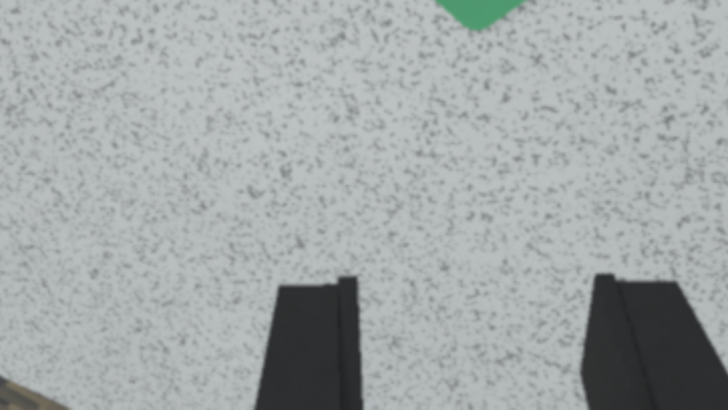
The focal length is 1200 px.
Approach-axis distance from fingertips to the point at column 161, row 216, please. I need it in cm. A rough figure will do. Don't use digits.
Answer: fourteen centimetres
Which side of the fingers is the point at column 161, row 216 on, and how far over in cm? A rough figure will do. Don't use digits.
Answer: left by five centimetres
Relative to where the hand is now, is the point at column 105, row 212 left or right?
Answer: left
Where along the depth axis is the point at column 105, row 212, counting from the camera in cm? A rough figure will do. Don't use digits.
Answer: twenty-seven centimetres
